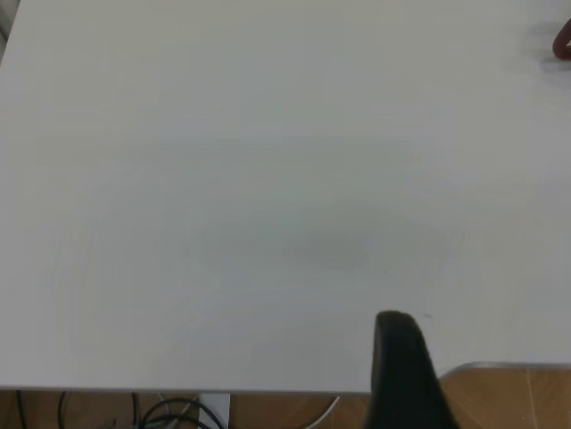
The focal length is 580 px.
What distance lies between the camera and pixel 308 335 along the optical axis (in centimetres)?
45.4

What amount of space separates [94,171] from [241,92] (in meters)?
0.156

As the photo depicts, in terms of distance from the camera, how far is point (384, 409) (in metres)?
0.087

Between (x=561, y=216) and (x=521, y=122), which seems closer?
(x=561, y=216)

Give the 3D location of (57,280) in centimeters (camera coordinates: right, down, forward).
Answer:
(-18.8, 5.5, 48.7)

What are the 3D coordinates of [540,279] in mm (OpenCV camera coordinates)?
(202, 51, 465)

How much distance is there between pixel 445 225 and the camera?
1.609ft

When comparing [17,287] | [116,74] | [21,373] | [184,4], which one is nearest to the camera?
[21,373]

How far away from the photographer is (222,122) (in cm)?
55.0

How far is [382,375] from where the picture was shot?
0.097 metres

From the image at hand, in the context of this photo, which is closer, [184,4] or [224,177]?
[224,177]

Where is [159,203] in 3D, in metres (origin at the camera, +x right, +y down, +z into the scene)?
(-0.110, -0.009, 0.514)

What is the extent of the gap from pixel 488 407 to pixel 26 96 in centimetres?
98.3

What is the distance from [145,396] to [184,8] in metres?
0.836

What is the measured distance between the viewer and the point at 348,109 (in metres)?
0.550

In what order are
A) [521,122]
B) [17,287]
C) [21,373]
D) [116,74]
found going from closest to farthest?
[21,373]
[17,287]
[521,122]
[116,74]

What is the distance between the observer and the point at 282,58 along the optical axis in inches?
22.89

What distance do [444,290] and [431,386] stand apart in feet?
1.268

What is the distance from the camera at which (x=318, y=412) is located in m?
1.150

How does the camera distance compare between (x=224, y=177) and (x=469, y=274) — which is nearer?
(x=469, y=274)

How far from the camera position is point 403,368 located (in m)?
0.098

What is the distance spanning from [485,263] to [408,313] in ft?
0.255
